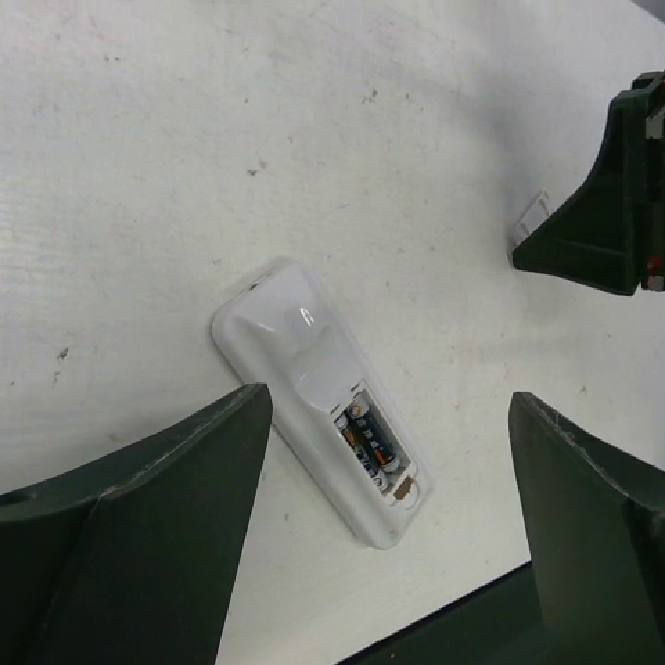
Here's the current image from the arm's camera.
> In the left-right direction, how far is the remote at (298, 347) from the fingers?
left 0.036 m
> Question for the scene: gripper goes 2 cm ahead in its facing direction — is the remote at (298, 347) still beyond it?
yes
